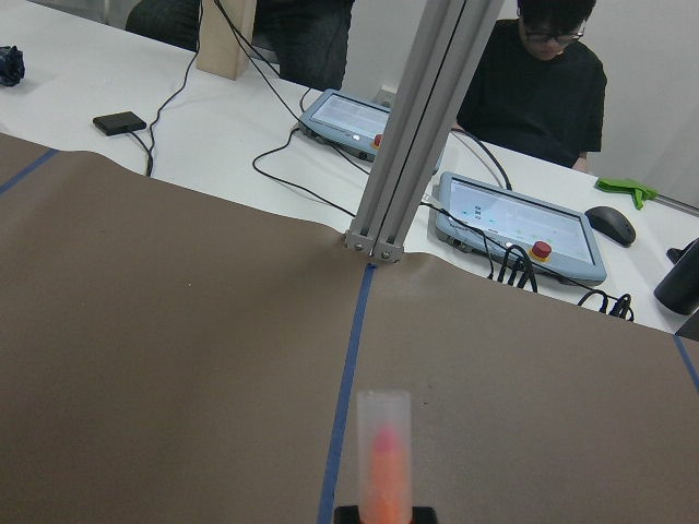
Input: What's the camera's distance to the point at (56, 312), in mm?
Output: approx. 434 mm
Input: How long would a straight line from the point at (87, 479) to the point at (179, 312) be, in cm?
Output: approx. 16.4 cm
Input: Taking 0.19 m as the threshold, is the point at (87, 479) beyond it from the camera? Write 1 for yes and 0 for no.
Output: 1
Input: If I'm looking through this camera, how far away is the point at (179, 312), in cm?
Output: approx. 46.8 cm
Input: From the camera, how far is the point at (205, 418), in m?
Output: approx. 0.395 m
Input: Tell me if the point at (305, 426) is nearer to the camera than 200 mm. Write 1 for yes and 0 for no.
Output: 0
